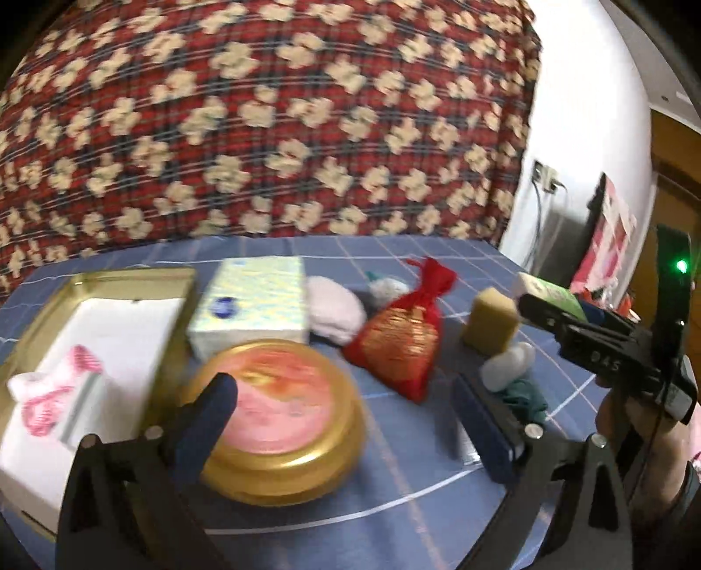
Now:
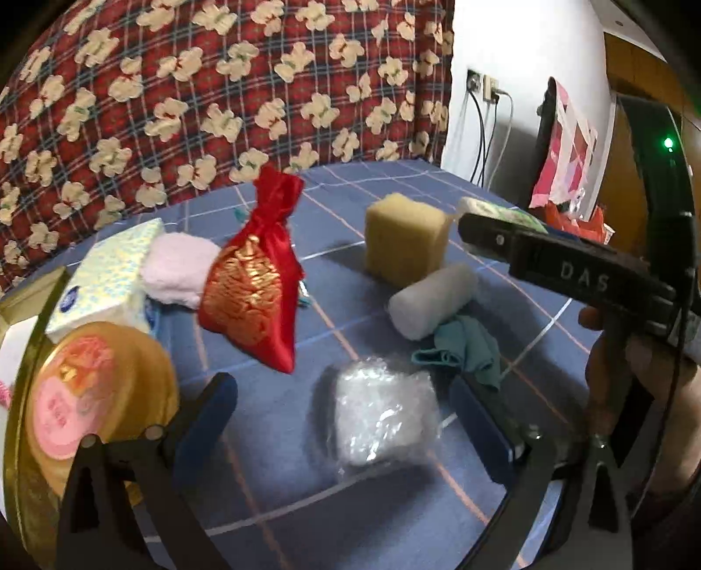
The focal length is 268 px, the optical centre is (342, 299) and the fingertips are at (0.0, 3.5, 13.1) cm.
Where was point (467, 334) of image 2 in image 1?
[530, 390]
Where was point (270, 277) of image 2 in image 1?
[430, 337]
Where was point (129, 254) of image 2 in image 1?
[289, 285]
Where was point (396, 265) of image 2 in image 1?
[485, 339]
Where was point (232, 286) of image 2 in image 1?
[403, 337]
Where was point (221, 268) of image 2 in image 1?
[386, 322]
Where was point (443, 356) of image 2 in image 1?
[519, 401]
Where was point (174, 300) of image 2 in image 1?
[328, 335]
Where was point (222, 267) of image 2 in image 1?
[387, 322]
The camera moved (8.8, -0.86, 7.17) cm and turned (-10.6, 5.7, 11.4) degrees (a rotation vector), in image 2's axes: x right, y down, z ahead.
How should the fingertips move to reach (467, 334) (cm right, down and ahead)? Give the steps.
Same point in image 1: (530, 390)
Lens distortion: too large to triangulate
Depth ≈ 14.4 cm
Right of the camera ≈ 7.3 cm
Down from the camera ≈ 2.0 cm
Offset = (right, down, depth) - fingertips = (7.3, 2.0, 14.4) - (0.0, 3.5, 13.1) = (7.3, -1.5, 1.3) cm
Would closing now pinch that exact spot? no
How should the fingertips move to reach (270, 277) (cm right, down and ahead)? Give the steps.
Same point in image 1: (430, 337)
Lens distortion: small
Without the rotation = (430, 337) rotated by (10.6, -5.7, -11.4) degrees = (402, 272)
Parallax in x = 402 - 270 = 132 px
Pixels from centre = 402 - 342 = 60 px
Depth = (focal length · move right - pixels from centre · move ahead) / parallax = (268 · 8.8 - 60 · 7.17) / 132 = (2358.4 - 430.2) / 132 = 1928.2 / 132 = 14.6 cm
Right of the camera ≈ -4.1 cm
Down from the camera ≈ -1.3 cm
Offset = (right, down, depth) - fingertips = (-4.1, -1.3, 14.6) - (0.0, 3.5, 13.1) = (-4.1, -4.8, 1.5) cm
Would closing now pinch that exact spot? no
